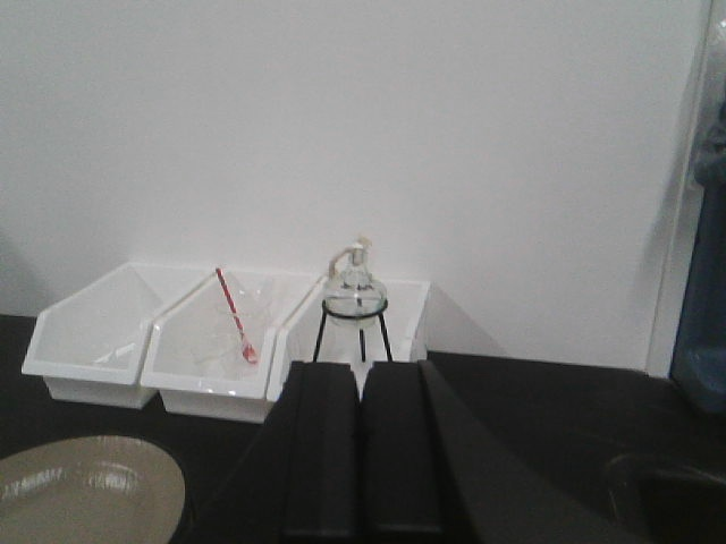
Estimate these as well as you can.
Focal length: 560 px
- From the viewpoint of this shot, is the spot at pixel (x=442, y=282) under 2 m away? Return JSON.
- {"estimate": true}
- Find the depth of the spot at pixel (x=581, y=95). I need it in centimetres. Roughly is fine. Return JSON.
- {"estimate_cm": 66}
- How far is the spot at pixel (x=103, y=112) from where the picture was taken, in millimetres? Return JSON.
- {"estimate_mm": 812}
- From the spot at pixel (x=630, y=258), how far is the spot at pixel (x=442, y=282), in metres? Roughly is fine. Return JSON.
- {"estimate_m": 0.24}
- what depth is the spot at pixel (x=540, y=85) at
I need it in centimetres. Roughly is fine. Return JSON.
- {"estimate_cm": 67}
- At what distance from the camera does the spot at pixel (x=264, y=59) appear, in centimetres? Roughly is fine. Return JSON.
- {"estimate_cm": 73}
